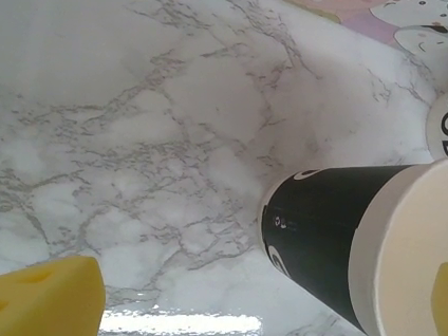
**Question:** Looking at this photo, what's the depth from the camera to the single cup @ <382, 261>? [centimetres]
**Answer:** 13.8 cm

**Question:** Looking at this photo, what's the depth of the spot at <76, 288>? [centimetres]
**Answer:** 8.7 cm

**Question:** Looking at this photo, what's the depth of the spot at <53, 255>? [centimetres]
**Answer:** 19.8 cm

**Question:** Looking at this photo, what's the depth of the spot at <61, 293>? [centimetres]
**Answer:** 8.2 cm

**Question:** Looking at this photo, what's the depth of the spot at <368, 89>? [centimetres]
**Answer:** 27.2 cm

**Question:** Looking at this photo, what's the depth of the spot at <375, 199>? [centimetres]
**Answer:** 15.2 cm

